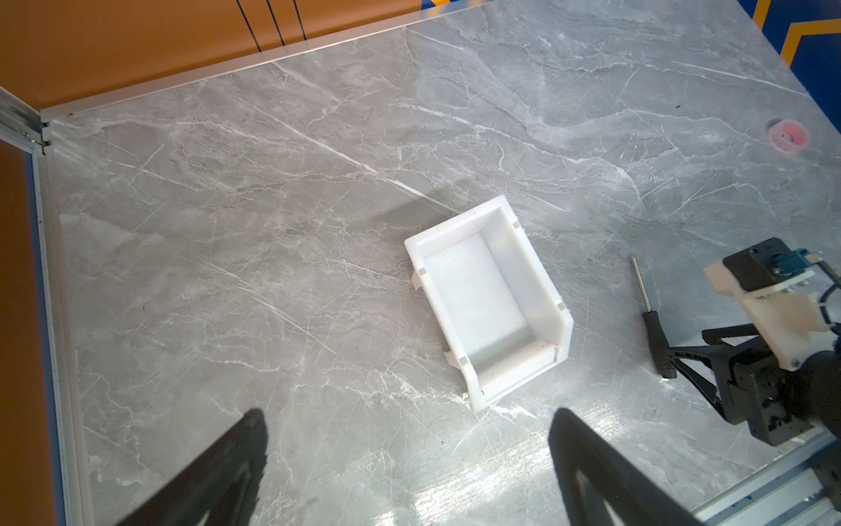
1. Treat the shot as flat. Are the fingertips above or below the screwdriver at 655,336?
below
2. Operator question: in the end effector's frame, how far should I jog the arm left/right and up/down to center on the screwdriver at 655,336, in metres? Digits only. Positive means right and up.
[0.294, -0.152]
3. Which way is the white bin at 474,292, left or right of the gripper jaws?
right
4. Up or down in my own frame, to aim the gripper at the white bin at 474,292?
down
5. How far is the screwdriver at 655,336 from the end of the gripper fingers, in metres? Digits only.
0.396
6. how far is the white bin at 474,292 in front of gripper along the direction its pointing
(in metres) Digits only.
0.248
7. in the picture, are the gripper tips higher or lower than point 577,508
higher
